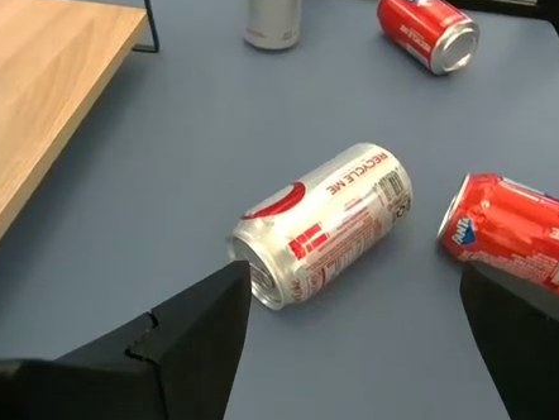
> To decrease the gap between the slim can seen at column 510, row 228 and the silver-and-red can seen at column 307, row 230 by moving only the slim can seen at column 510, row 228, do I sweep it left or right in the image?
left
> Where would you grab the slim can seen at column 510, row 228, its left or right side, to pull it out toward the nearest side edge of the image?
right
